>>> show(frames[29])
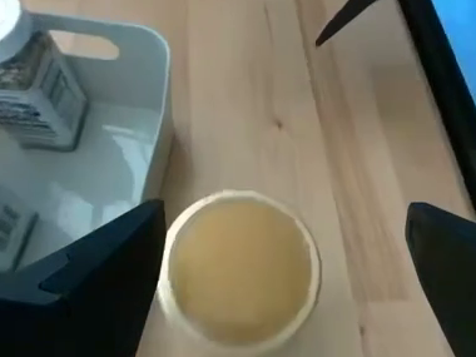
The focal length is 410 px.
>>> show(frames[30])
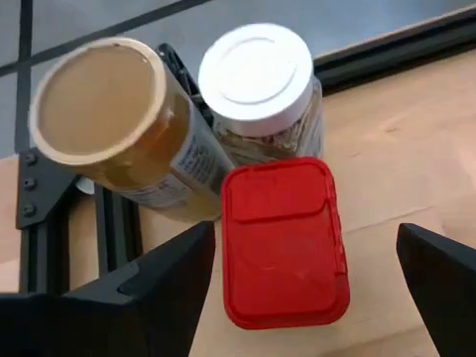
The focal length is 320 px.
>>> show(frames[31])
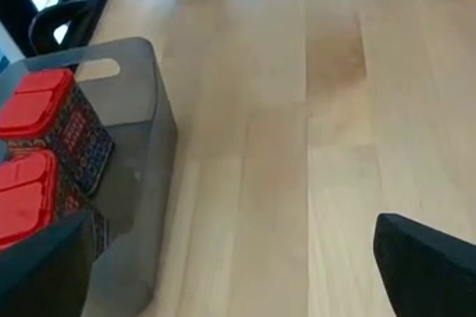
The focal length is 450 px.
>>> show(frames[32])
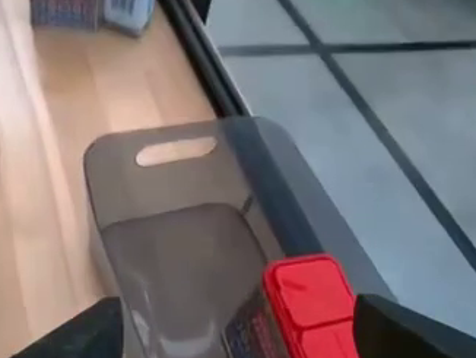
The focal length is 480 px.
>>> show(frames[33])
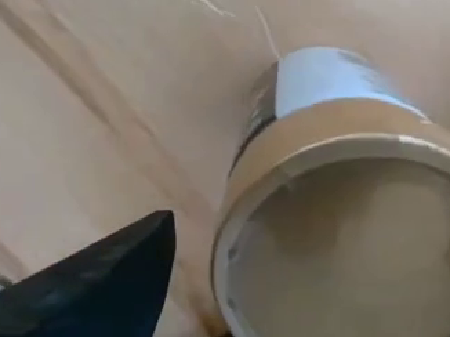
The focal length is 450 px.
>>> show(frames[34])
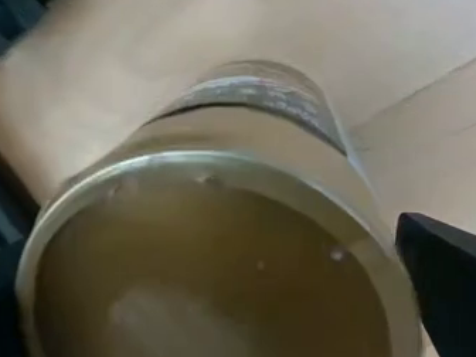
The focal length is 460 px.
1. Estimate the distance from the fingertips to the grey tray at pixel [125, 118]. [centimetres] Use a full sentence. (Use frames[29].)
From the end effector fingertips to the grey tray at pixel [125, 118] it is 21.2 cm.
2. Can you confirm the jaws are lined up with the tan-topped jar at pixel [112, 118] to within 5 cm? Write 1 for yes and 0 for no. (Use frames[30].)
0
